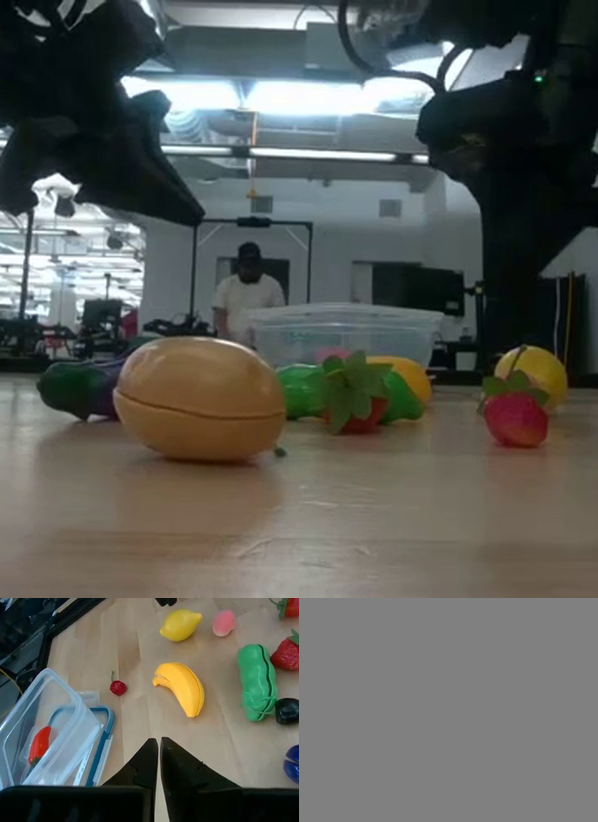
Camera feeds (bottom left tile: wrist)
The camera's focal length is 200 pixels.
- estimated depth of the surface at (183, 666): 259 mm
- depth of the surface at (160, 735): 260 mm
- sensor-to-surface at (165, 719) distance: 269 mm
